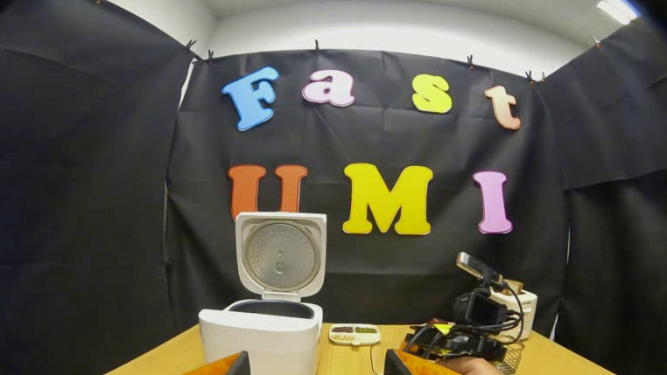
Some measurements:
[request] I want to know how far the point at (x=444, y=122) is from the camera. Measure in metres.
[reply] 1.082 metres
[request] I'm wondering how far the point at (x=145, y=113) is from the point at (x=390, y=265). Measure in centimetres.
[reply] 113.6 centimetres
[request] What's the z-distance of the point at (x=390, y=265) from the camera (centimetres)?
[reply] 95.8 centimetres
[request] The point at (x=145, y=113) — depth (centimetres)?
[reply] 86.2 centimetres
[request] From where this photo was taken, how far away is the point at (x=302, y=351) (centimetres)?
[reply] 37.6 centimetres
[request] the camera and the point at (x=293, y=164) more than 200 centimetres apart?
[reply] No
